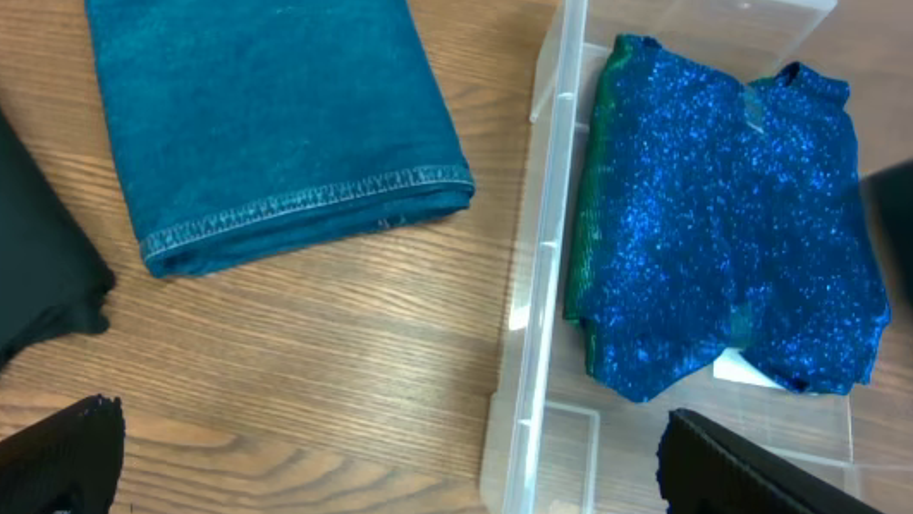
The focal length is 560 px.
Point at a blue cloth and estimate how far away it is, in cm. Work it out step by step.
Pixel: (286, 143)
Opposite edges: (105, 106), (414, 31)
Size in the image = √((414 − 105)² + (106 − 31)²) = 318 px
Actual size ≈ 21.1 cm
Distance from the camera = focal length × actual size / size in the image = 560 × 21.1 / 318 = 37.2 cm
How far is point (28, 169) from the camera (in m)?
0.365
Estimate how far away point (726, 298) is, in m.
0.356
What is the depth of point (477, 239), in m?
0.397
